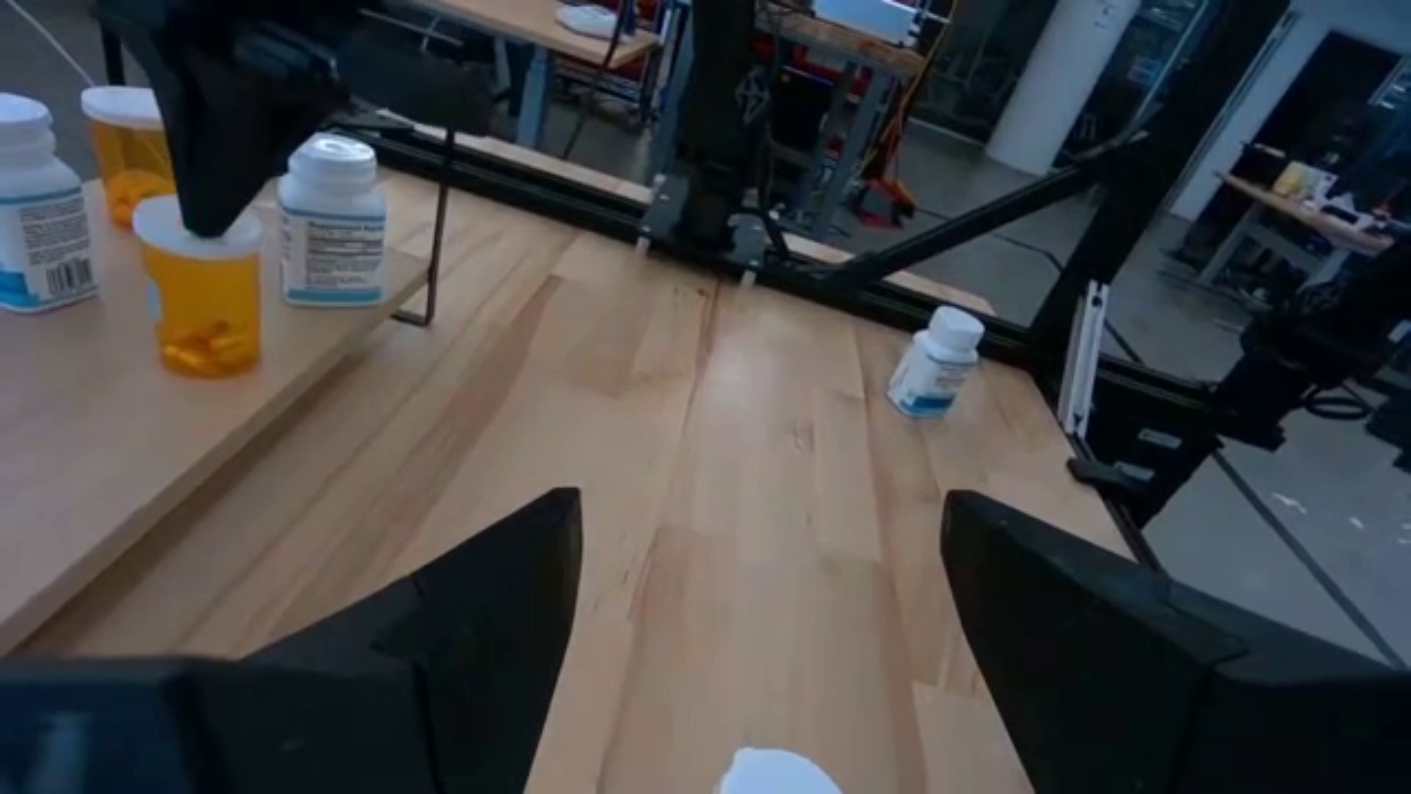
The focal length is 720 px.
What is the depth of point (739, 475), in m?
0.452
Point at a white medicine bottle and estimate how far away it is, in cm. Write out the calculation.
Pixel: (938, 362)
Endpoints: (910, 416), (965, 313)
Size in pixels = √((965 − 910)² + (416 − 313)²) = 117 px
Real size ≈ 9.2 cm
Distance from the camera = focal length × real size ÷ size in pixels = 720 × 9.2 ÷ 117 = 56.6 cm
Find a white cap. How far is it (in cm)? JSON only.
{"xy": [120, 106], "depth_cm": 36.9}
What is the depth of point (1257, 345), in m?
0.704
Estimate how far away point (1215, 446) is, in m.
0.745
